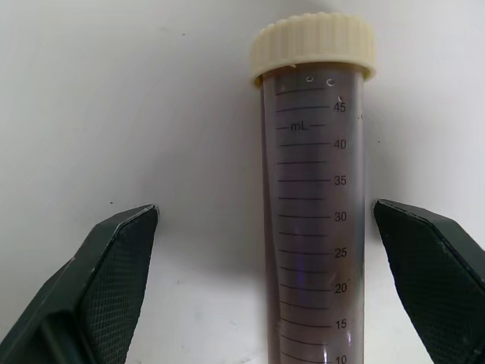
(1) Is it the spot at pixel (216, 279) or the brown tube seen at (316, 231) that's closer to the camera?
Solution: The brown tube seen at (316, 231)
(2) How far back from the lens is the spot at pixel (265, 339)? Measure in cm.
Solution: About 10.7 cm
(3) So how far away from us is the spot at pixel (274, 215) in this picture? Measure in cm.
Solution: About 8.6 cm
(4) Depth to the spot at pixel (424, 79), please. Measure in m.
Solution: About 0.100 m
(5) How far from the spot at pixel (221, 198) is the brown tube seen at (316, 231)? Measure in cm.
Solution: About 3.5 cm
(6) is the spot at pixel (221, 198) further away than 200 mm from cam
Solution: No
